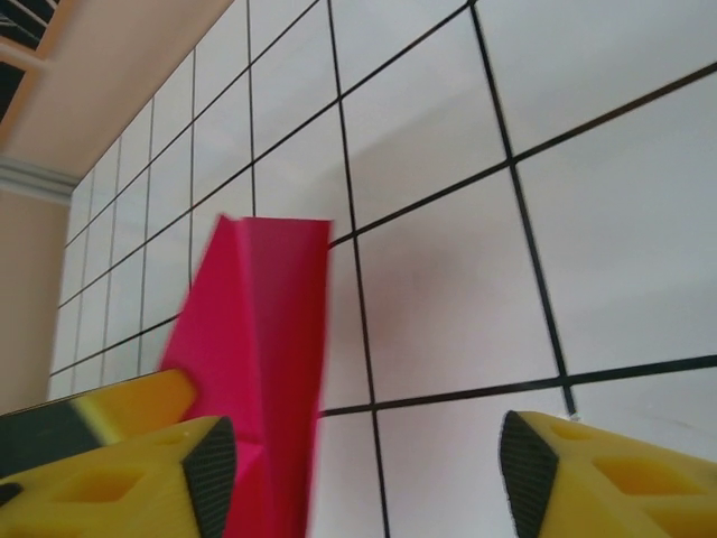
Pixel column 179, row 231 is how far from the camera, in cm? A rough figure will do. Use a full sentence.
In camera coordinates, pixel column 179, row 231 has a depth of 43 centimetres.

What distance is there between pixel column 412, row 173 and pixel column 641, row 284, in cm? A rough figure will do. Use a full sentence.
The distance from pixel column 412, row 173 to pixel column 641, row 284 is 13 centimetres.

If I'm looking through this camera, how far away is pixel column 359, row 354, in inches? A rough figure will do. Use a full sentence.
The z-distance from the camera to pixel column 359, row 354 is 10 inches.

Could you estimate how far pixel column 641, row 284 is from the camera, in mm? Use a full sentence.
Relative to the camera, pixel column 641, row 284 sits at a depth of 162 millimetres.

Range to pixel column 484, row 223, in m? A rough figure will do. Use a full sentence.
The distance between the lens and pixel column 484, row 223 is 0.21 metres.

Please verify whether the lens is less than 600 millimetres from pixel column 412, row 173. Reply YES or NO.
YES

